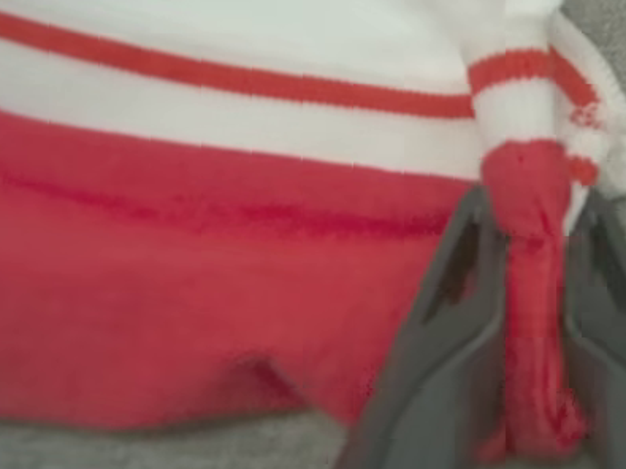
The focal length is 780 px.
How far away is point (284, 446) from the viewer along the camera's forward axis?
97 mm

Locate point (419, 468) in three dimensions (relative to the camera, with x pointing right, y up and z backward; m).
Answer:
(0.009, -0.019, -0.066)

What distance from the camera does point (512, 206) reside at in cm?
8.6

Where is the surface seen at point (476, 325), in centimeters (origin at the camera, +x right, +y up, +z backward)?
(1.6, -0.9, -7.6)

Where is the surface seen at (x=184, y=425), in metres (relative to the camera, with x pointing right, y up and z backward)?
(-0.015, -0.022, -0.102)

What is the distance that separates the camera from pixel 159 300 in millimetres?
101

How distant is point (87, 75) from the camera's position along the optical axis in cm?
11.7

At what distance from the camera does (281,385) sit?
9.7 centimetres

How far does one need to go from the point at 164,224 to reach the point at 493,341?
0.050 metres

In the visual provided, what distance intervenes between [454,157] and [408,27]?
2.2 centimetres

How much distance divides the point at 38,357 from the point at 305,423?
3.2cm

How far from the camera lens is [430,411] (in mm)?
70

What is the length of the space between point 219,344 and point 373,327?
18 mm

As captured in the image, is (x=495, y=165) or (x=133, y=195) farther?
(x=133, y=195)

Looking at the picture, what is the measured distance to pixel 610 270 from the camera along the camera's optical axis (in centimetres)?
8.0

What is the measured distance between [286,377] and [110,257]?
2.8 cm

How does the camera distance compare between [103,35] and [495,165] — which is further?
[103,35]

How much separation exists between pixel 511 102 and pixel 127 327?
5.2 cm

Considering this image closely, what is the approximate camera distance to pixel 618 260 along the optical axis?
78 mm

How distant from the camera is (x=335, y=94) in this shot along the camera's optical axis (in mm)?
106
